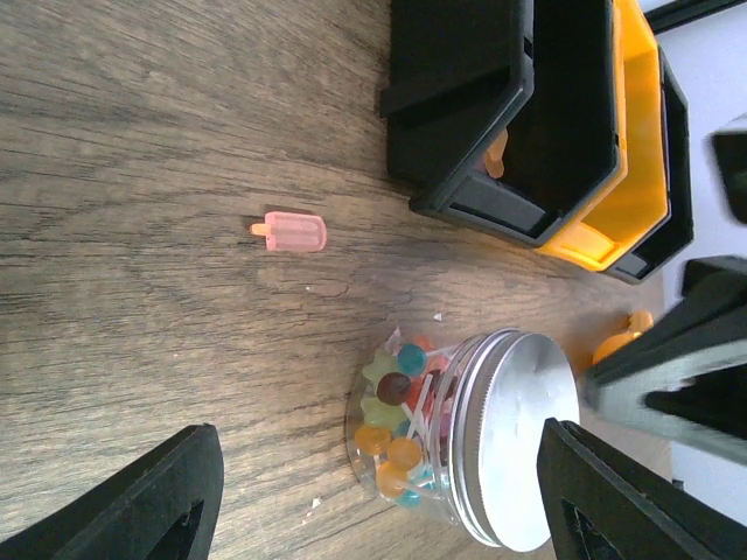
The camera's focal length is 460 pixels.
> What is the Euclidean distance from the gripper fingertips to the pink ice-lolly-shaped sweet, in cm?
10.7
